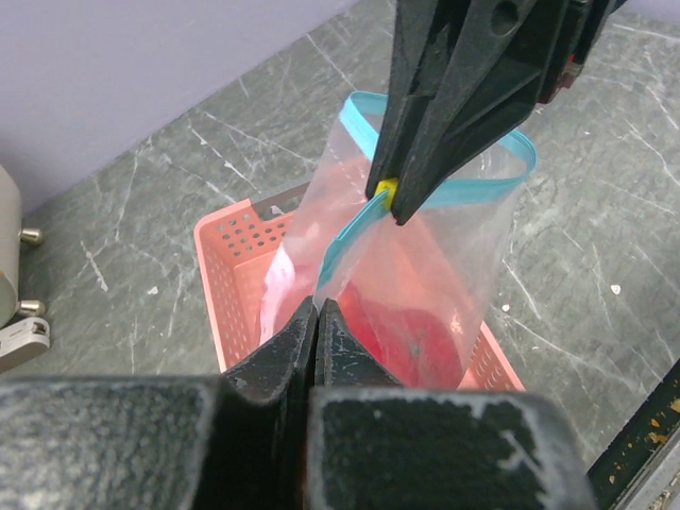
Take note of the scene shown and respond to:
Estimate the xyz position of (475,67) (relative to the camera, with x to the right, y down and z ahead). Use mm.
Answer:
(44, -61, 133)

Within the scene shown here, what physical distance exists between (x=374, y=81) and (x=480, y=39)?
0.55 meters

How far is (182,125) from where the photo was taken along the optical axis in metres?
0.66

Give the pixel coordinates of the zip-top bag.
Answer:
[446,266]

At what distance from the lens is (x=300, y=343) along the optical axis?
10.1 cm

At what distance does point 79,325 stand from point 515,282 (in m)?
0.50

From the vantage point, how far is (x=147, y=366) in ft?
1.46

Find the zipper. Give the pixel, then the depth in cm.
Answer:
(356,228), 15.5 cm

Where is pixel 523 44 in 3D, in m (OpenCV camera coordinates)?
(0.066, -0.076, 0.147)

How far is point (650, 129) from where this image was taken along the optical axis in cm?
49.7

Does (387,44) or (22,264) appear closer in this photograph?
(22,264)

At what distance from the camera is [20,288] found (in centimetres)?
53.6

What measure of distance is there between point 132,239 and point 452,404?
0.59 meters

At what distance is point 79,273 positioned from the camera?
53.3 cm

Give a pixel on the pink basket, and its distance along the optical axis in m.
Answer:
(225,266), 0.466 m

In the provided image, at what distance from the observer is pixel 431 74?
15.3cm

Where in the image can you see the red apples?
(409, 345)

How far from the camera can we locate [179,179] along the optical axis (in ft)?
1.95

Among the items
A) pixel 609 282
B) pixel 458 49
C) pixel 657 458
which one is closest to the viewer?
pixel 458 49

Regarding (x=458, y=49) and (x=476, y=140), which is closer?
(x=458, y=49)

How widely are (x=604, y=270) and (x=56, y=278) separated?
644 millimetres
